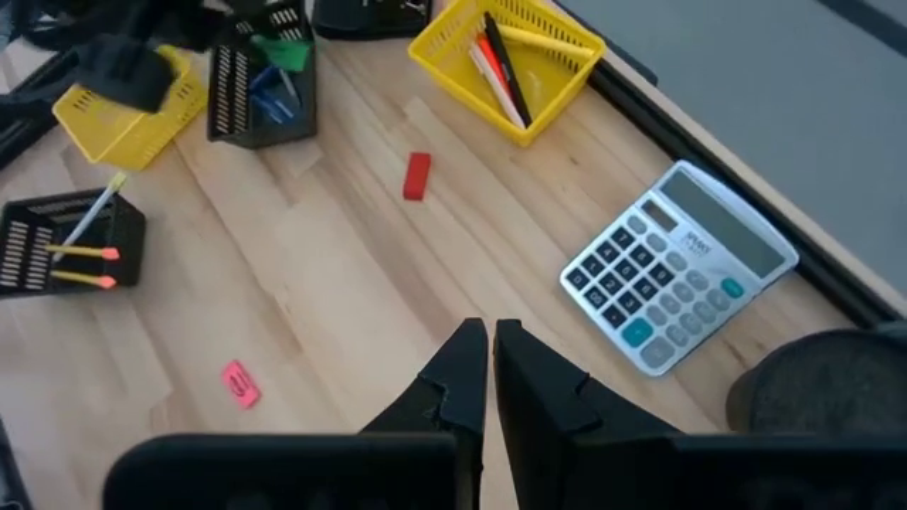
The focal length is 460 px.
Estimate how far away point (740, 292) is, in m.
0.357
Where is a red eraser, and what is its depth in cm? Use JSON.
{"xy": [420, 160], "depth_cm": 47.1}
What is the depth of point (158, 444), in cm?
3.5
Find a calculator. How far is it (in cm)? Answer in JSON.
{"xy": [690, 252], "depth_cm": 37.3}
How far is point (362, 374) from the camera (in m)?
0.434
